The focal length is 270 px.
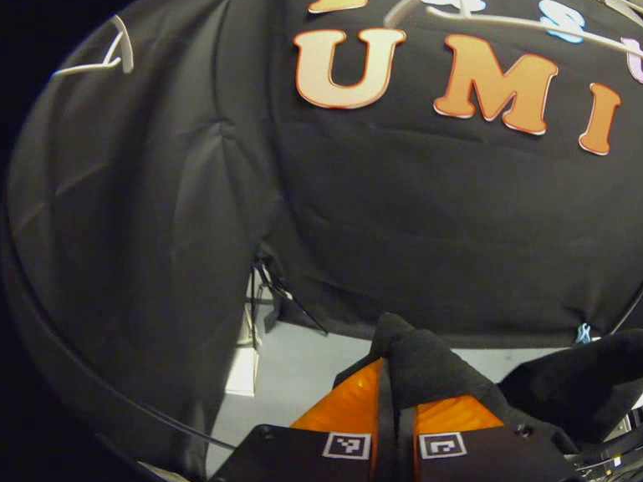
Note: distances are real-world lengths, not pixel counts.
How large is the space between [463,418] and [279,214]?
92.2cm

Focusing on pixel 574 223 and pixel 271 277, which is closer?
pixel 574 223

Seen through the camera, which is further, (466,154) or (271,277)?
(271,277)

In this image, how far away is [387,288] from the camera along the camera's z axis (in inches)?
42.28

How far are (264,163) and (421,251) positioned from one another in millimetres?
651

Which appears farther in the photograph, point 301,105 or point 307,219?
point 307,219

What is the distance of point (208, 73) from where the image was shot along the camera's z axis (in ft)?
1.93

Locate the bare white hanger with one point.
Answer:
(580, 32)

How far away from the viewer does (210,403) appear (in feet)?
2.62

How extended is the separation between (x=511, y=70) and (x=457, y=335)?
1243 mm

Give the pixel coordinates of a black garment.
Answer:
(580,387)

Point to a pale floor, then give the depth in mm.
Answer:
(297, 370), 1002 mm

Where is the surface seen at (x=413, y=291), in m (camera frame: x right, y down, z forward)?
(0.372, 0.243, 1.037)

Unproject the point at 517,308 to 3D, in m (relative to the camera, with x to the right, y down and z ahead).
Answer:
(0.801, 0.338, 0.865)

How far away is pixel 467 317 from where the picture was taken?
3.270 ft

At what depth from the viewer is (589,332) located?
0.72 metres

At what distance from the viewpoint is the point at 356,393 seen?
0.10m

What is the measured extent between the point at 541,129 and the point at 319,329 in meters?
1.26

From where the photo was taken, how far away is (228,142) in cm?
74.7

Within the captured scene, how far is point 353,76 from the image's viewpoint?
0.60 metres
